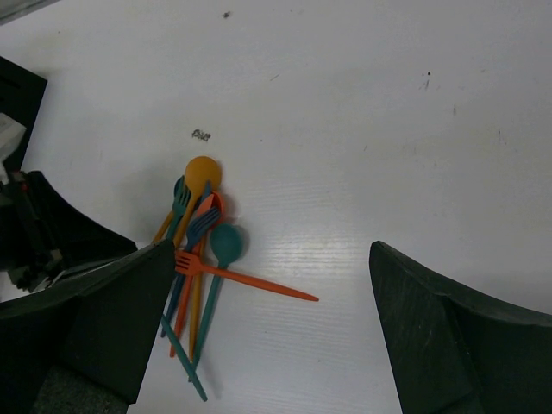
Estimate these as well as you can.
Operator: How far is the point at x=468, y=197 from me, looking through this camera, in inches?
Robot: Its depth is about 11.5 in.
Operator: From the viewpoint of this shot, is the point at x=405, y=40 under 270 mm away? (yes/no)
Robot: no
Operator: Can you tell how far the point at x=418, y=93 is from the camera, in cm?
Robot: That's 32.7 cm.
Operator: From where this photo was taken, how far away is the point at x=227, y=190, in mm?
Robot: Estimated at 391 mm.
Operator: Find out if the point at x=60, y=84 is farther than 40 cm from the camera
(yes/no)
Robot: yes
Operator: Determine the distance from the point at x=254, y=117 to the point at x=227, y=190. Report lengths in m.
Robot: About 0.091 m, straight-line.
